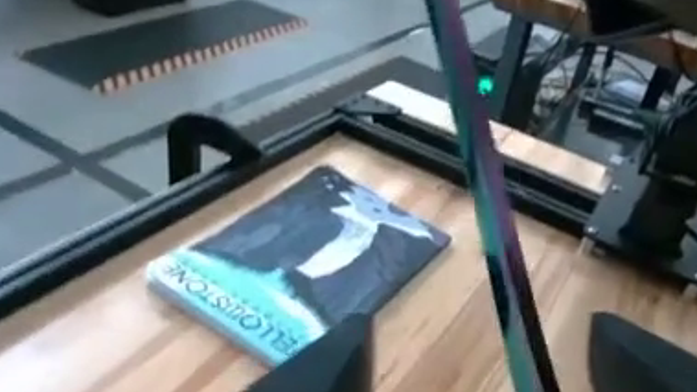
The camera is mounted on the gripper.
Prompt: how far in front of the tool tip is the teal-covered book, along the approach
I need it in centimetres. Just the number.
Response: 36.2

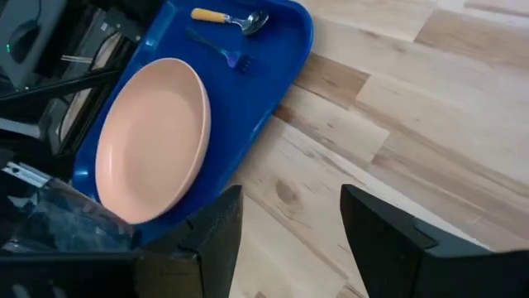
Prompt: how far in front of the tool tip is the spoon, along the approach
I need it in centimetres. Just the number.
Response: 32.1

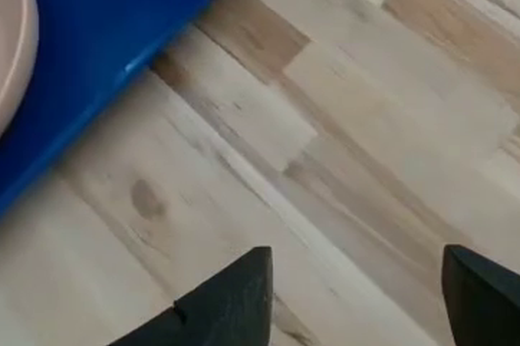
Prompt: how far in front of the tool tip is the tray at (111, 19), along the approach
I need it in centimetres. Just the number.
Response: 27.9

